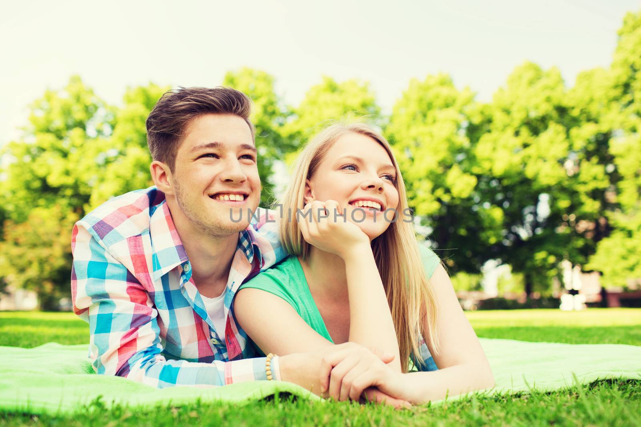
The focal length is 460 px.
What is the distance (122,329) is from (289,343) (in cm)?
92

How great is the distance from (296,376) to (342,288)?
0.94 meters

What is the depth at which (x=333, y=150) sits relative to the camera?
3.16 m

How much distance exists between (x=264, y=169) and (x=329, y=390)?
66.0 ft

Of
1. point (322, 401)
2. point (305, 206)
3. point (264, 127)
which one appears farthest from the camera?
point (264, 127)

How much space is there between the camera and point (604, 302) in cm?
2603

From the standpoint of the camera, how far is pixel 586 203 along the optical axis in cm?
2344

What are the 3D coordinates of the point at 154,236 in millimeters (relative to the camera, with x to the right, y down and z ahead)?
(-1055, 145, 2918)

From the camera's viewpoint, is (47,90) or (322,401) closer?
(322,401)

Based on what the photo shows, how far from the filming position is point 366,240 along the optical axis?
271cm

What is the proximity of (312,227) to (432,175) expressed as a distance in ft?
67.0

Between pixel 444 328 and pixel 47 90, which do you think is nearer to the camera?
pixel 444 328

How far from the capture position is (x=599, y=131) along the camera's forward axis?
76.0 ft

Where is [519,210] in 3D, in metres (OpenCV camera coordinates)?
(10.57, -0.17, 24.45)

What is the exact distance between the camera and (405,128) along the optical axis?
934 inches

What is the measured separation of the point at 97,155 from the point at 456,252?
1957 centimetres

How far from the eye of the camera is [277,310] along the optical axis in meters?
2.64

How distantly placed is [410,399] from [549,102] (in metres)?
24.8

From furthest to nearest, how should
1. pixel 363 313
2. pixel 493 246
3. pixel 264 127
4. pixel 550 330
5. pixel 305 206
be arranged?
1. pixel 493 246
2. pixel 264 127
3. pixel 550 330
4. pixel 305 206
5. pixel 363 313

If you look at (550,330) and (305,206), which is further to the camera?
(550,330)

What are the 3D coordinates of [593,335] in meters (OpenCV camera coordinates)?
(4.38, 1.96, 7.39)

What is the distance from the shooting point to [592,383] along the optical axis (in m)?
2.67

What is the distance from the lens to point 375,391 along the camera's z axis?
2098mm
